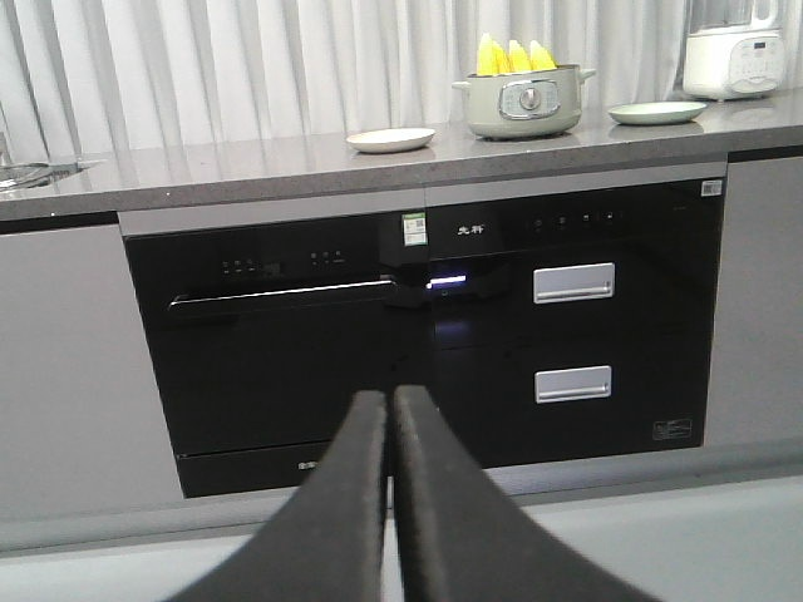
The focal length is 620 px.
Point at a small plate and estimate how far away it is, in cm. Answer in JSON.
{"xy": [369, 143], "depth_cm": 129.4}
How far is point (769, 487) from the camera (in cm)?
143.5
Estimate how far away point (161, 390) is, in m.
1.325
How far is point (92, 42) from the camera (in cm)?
168.7
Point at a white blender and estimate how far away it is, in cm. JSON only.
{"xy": [734, 43], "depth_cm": 152.1}
